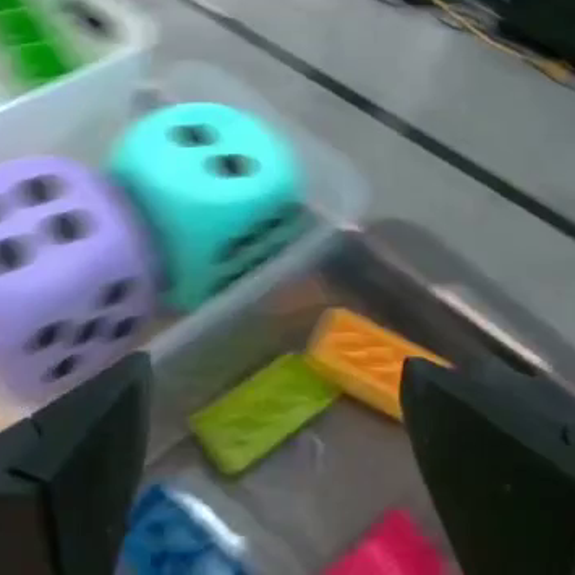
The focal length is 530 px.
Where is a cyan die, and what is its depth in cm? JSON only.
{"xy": [204, 164], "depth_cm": 24.5}
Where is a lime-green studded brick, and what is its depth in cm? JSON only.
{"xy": [284, 396], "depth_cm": 26.1}
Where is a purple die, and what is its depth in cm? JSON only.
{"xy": [31, 248], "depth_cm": 20.9}
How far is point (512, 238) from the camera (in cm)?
161.1
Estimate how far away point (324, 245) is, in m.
0.235
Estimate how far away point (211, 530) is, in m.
0.210
